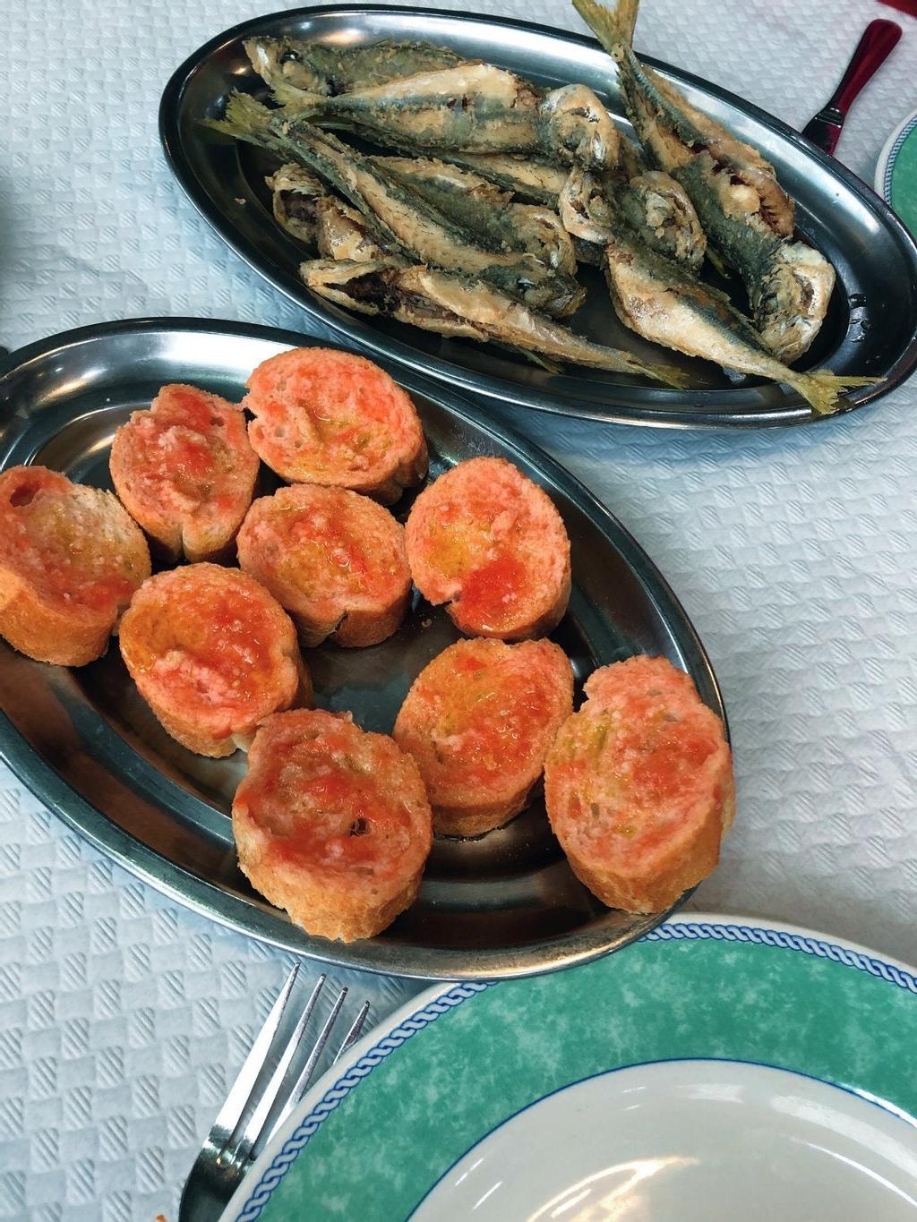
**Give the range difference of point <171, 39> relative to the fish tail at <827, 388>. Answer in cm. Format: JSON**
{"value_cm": 10.8}

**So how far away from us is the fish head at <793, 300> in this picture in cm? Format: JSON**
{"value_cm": 51.2}

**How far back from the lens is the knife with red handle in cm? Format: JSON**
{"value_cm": 61.0}

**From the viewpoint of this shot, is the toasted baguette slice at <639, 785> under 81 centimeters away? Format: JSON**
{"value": true}

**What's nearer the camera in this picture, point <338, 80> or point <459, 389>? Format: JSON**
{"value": "point <459, 389>"}

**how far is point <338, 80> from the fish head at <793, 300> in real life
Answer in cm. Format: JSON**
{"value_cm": 19.9}

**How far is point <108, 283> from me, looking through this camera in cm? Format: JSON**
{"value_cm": 49.8}

